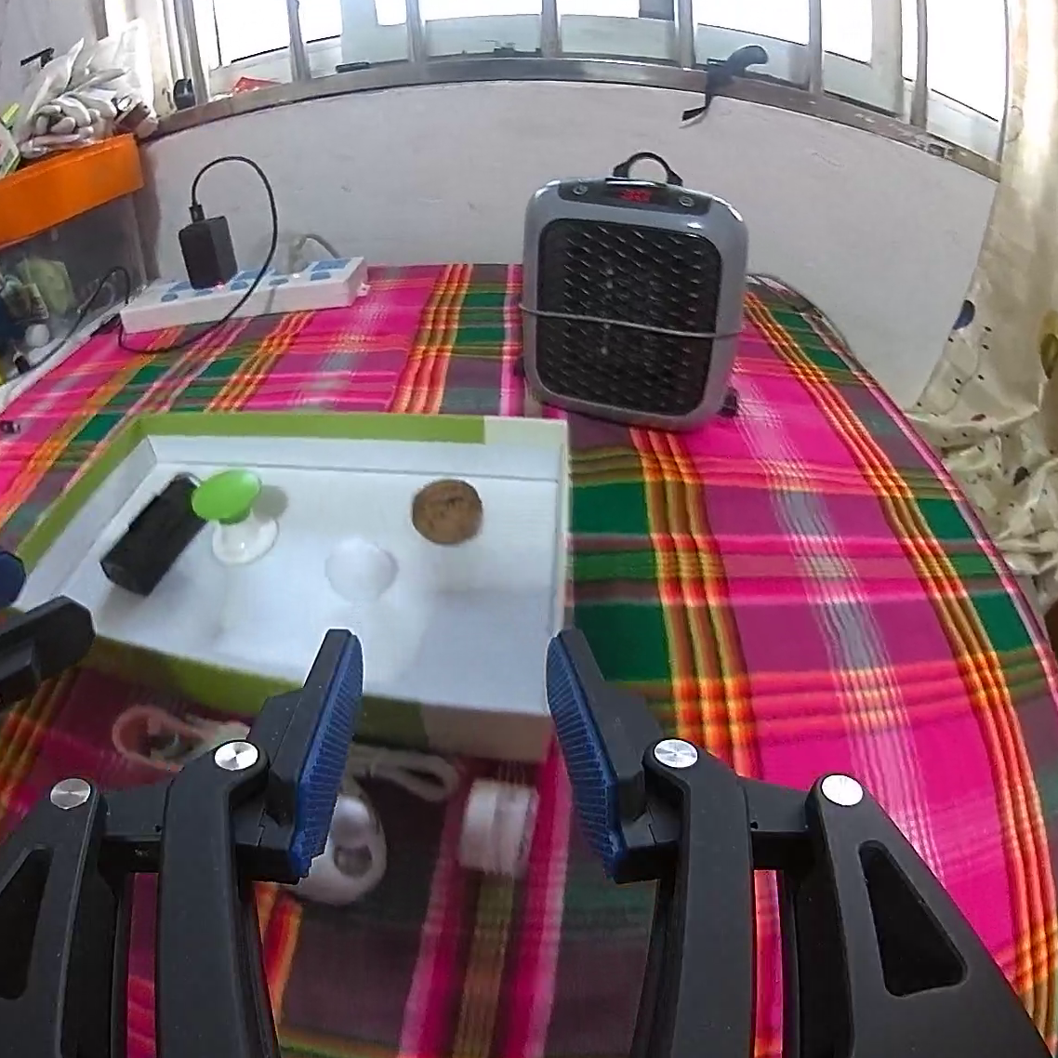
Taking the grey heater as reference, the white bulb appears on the left side in the photo.
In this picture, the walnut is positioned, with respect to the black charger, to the right.
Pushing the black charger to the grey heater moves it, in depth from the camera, closer
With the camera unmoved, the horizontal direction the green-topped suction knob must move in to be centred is right.
